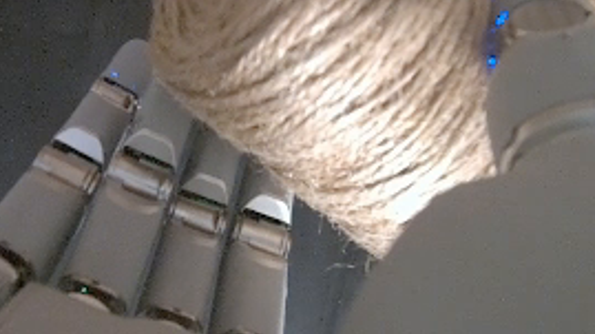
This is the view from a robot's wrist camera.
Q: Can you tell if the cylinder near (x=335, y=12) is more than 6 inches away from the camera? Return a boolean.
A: false
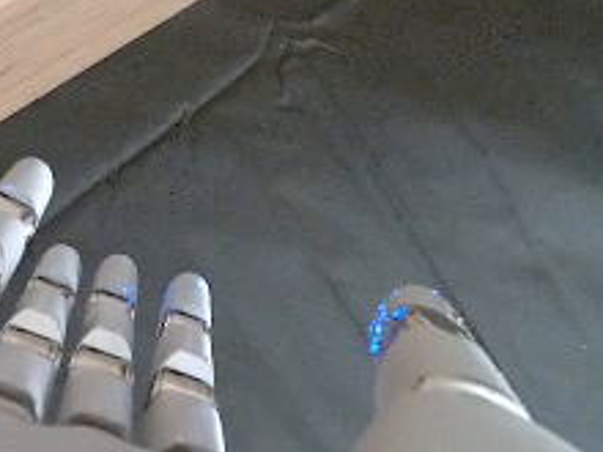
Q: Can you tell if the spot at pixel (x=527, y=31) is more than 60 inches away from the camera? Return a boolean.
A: false
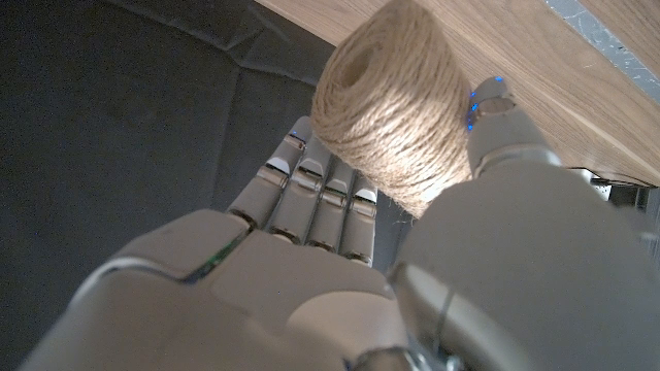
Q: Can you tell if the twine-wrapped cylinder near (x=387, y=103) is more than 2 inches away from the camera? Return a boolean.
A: true
